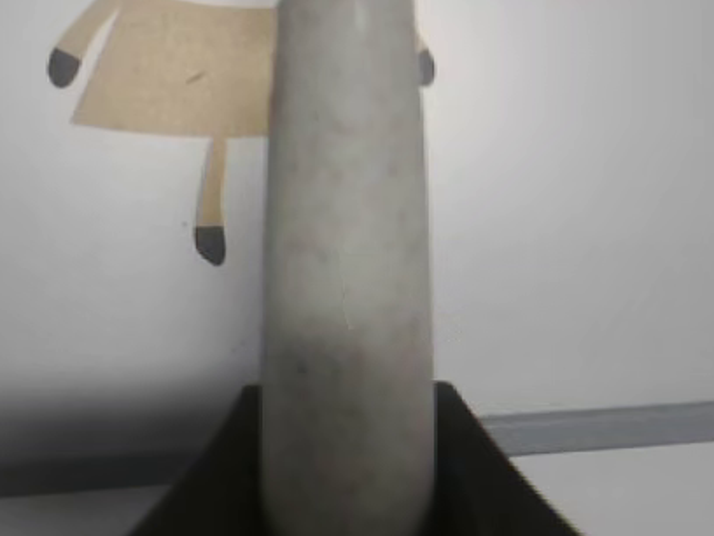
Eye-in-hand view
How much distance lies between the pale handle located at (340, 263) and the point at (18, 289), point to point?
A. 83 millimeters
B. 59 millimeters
A
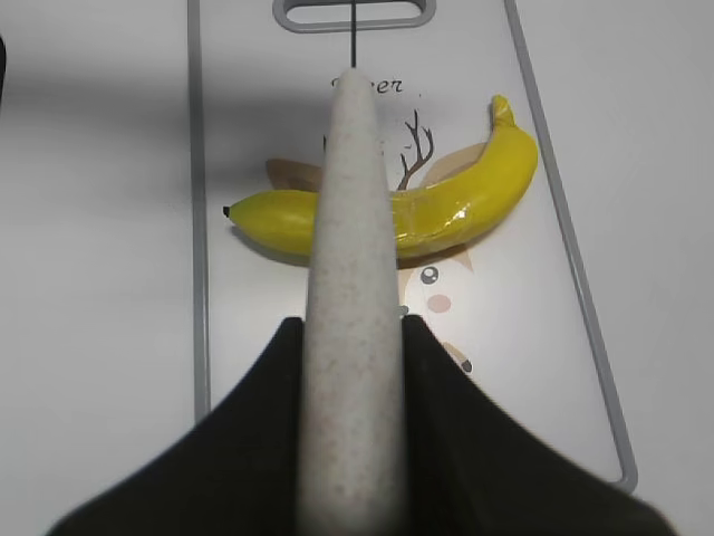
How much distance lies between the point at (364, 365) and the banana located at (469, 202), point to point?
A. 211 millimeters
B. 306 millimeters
A
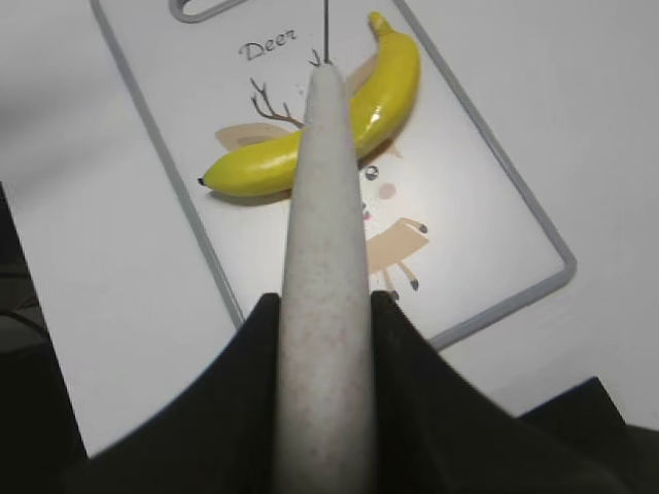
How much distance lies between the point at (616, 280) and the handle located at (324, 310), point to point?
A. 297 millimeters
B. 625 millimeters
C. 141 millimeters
A
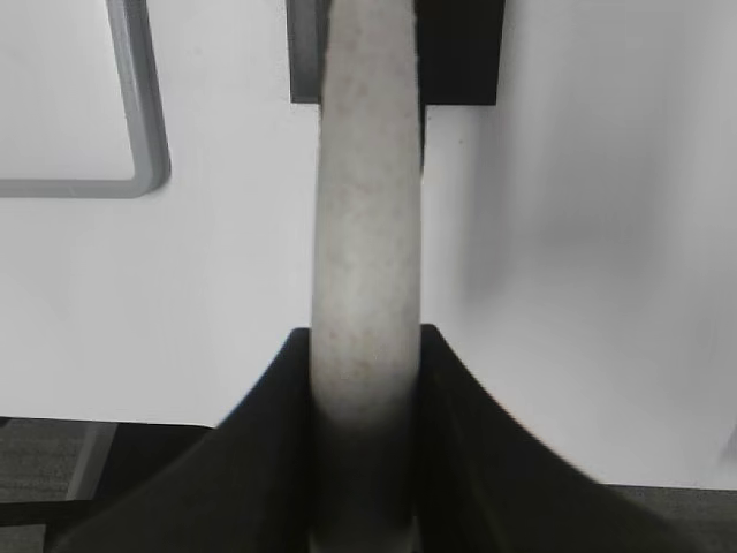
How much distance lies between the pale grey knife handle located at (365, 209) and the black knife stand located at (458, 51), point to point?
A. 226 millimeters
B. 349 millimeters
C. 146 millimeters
C
